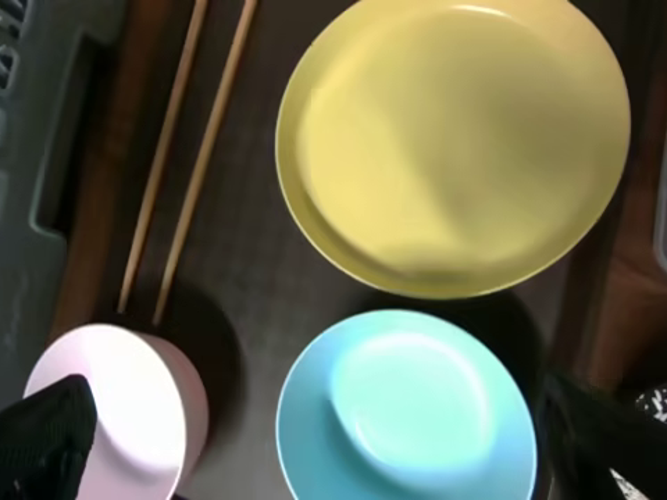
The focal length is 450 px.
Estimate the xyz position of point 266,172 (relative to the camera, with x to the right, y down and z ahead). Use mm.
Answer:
(-45, -51, 295)

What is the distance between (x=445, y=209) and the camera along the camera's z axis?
26.2cm

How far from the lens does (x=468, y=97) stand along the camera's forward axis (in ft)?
0.87

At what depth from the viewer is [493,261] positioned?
24.9 centimetres

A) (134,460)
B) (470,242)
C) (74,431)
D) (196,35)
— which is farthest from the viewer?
(196,35)

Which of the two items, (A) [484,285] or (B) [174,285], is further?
(B) [174,285]

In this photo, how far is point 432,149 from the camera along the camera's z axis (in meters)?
0.27

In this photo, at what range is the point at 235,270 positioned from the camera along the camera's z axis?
0.29 m

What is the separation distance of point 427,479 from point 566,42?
246 millimetres

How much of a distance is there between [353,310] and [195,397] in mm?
107

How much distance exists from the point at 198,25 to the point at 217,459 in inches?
11.75

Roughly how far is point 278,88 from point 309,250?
112 millimetres

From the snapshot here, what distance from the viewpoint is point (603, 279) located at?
23.9 centimetres

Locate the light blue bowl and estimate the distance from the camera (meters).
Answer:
(407, 409), 0.256 meters

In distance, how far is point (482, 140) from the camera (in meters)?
0.26

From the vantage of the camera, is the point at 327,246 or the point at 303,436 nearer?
the point at 303,436

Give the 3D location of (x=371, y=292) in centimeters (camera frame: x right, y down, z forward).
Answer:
(2.2, 2.5, 27.0)

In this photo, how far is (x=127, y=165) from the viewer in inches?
12.82
